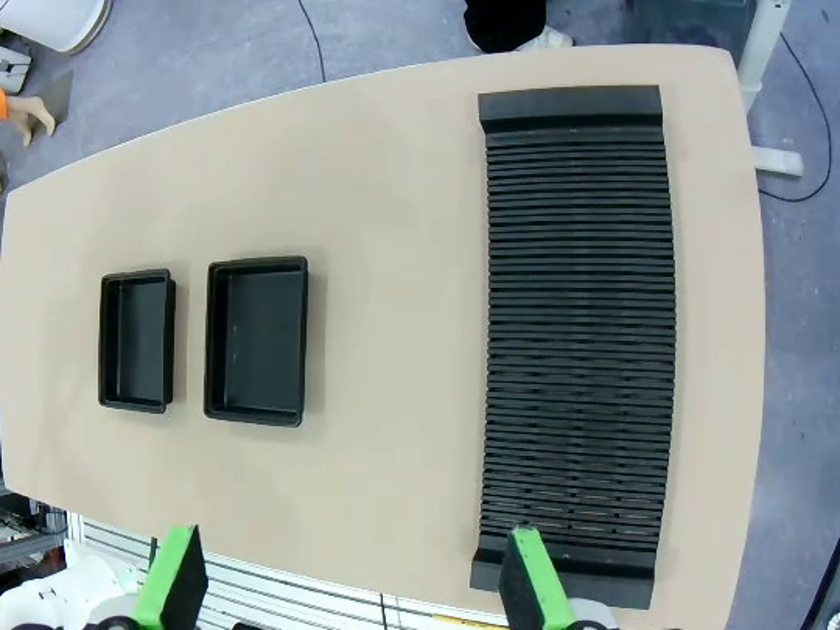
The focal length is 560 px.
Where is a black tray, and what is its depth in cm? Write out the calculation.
Position in the image: (257, 297)
Edges: (253, 421), (258, 258)
Span in the image = sqrt((258 - 253)**2 + (421 - 258)**2) = 163 px
Physical span ~ 18.9 cm
Distance = focal length * physical span / span in the image = 560 * 18.9 / 163 = 64.9 cm
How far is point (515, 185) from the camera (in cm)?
49.5
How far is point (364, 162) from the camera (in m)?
0.588
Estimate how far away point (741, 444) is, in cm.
42.8
